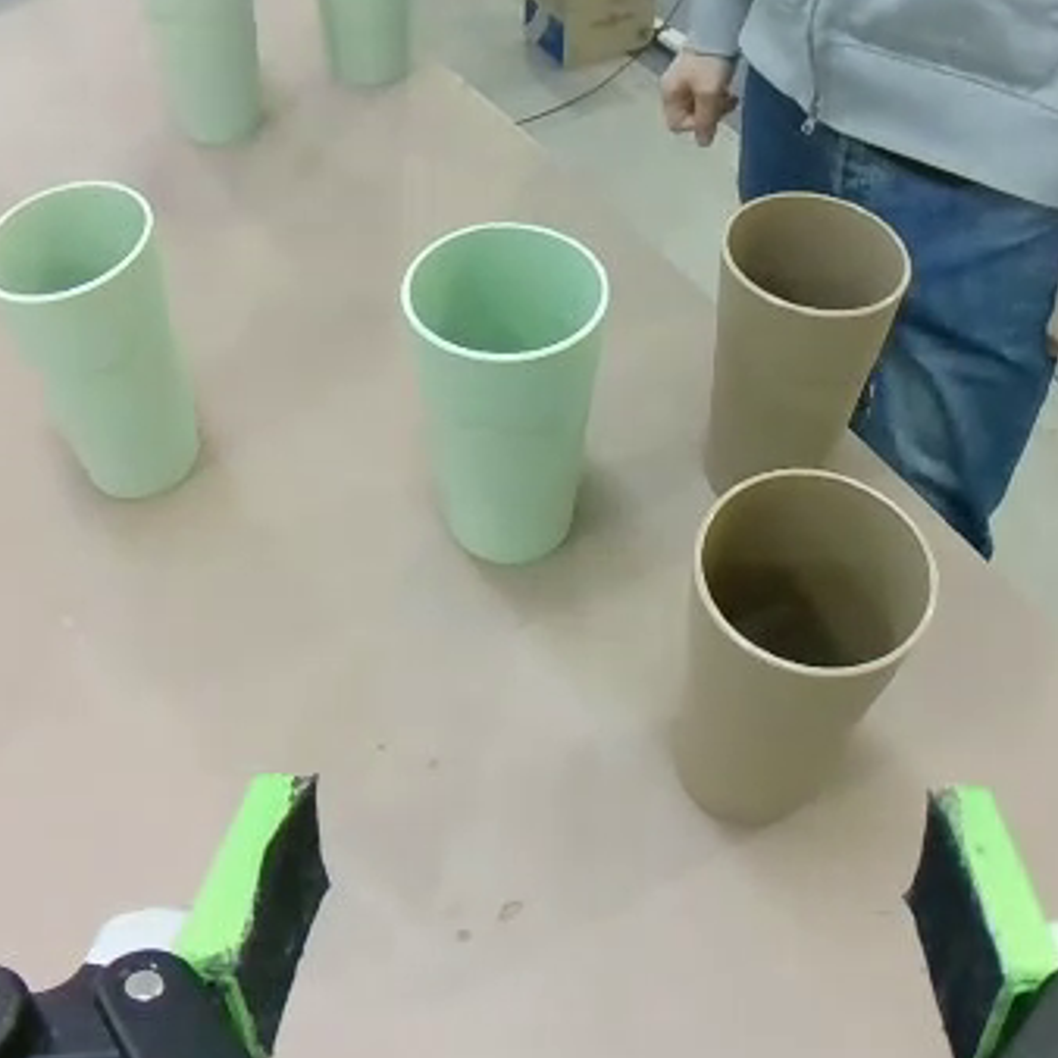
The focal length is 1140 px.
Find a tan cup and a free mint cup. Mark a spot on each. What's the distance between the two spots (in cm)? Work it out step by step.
Tan cup: pixel (818, 586), depth ≈ 45.2 cm
Free mint cup: pixel (505, 298), depth ≈ 54.2 cm
Gap in the image plane ≈ 18.2 cm
Depth gap = 54.2 - 45.2 = 9.0 cm
Straight-line distance = √(gap in the image plane² + depth gap²) = √(18.2² + 9.0²) = 20.3 cm
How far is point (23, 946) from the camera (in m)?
0.465
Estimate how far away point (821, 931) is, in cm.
42.6
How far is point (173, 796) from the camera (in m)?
0.508
